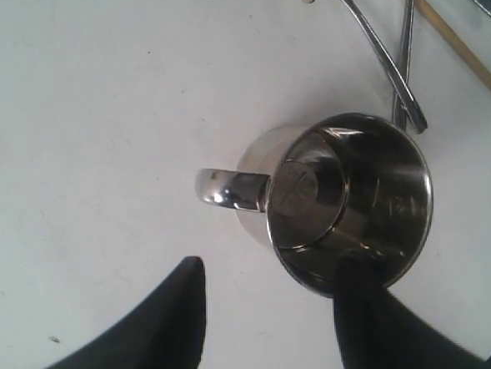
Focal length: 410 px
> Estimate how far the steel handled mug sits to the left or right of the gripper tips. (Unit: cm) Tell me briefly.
Looks like 3.7 cm right.
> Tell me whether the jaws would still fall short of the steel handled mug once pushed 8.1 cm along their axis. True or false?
true
